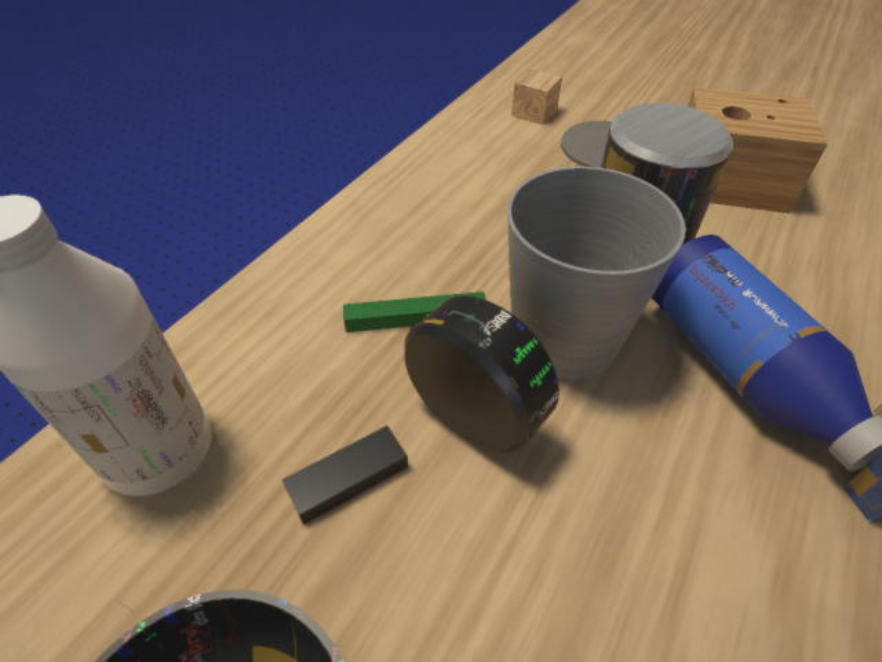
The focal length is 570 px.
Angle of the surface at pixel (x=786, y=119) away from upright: 90°
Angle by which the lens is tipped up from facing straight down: 42°
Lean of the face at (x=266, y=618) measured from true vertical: 13°
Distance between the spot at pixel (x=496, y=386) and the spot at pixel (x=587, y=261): 5.9 inches
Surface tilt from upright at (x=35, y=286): 30°
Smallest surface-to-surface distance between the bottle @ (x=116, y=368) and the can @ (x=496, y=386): 4.6 inches
